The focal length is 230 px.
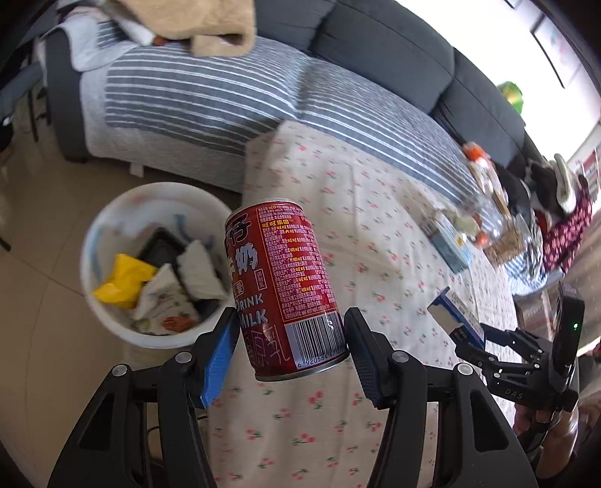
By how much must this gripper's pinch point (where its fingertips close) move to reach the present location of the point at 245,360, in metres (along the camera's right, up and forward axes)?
(-0.040, -0.055, 0.047)

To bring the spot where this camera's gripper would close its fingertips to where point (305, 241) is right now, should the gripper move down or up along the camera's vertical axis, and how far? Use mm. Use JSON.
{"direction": "up", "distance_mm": 40}

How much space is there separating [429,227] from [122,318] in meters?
0.452

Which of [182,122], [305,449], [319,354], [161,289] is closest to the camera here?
[319,354]

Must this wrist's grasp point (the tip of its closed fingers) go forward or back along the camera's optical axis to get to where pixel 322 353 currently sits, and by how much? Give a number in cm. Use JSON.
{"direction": "back", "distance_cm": 4.3}

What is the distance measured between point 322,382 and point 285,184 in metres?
0.234

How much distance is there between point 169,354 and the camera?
0.301 meters

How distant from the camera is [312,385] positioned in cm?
18.1

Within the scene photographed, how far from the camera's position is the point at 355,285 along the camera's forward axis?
0.820 feet

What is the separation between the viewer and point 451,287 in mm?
325

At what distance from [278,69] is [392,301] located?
489 millimetres

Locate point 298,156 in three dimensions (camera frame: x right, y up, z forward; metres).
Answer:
(0.007, 0.146, 0.324)

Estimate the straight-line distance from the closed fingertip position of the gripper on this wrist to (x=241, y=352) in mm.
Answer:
83

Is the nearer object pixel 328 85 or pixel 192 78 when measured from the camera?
pixel 192 78

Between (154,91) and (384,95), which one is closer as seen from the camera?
(154,91)

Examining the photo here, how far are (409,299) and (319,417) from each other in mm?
188

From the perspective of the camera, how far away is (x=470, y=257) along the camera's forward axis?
0.334 m

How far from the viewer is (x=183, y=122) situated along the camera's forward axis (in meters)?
0.373

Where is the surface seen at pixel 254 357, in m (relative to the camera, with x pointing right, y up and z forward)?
(-0.017, -0.046, 0.094)

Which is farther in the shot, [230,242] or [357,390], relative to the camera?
[357,390]

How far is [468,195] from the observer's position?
476mm

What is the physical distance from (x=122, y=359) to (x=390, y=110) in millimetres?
883

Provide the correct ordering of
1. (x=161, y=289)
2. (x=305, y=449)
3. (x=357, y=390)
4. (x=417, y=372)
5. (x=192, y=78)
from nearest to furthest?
(x=417, y=372) → (x=305, y=449) → (x=357, y=390) → (x=161, y=289) → (x=192, y=78)

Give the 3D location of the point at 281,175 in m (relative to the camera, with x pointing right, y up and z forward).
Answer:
(-0.016, 0.104, 0.295)

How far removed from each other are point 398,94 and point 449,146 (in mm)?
298

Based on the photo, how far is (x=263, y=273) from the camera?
0.320ft

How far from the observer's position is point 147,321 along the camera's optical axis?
8.78 inches
